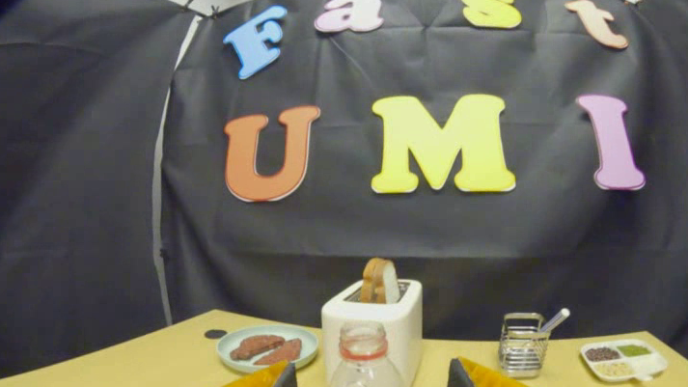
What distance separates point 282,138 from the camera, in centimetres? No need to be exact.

around 90 centimetres

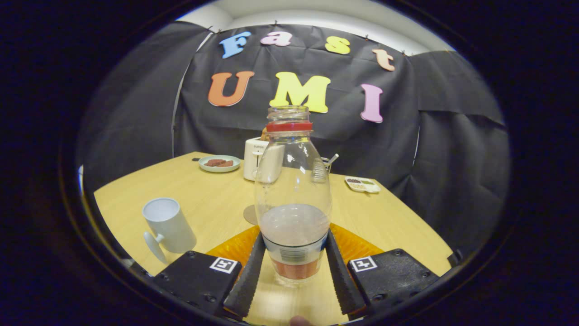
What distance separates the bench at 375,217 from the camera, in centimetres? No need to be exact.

around 36 centimetres

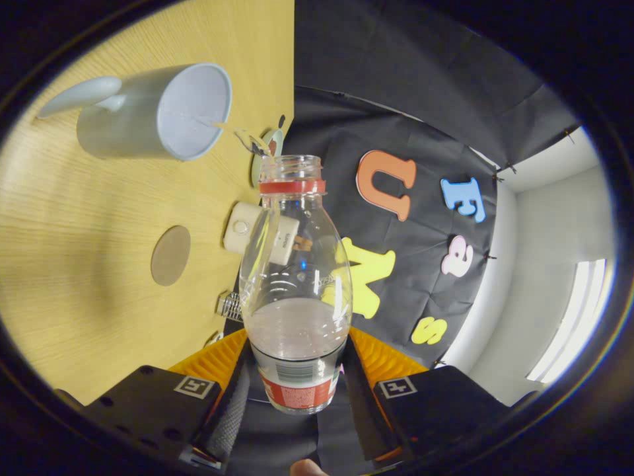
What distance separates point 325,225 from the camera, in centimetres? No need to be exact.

around 10 centimetres

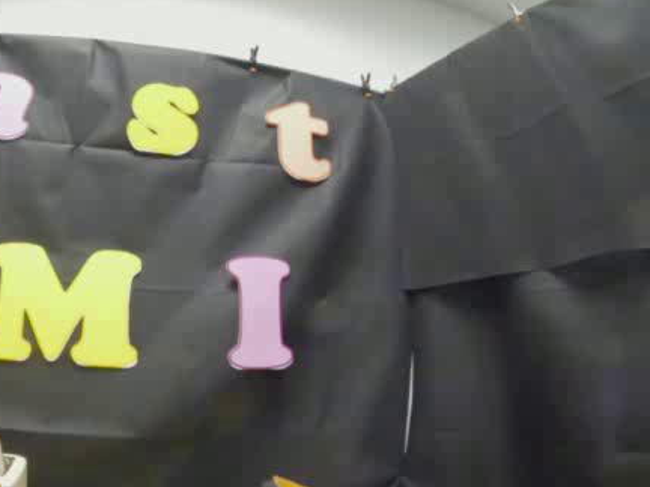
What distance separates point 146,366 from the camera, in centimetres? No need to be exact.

around 94 centimetres

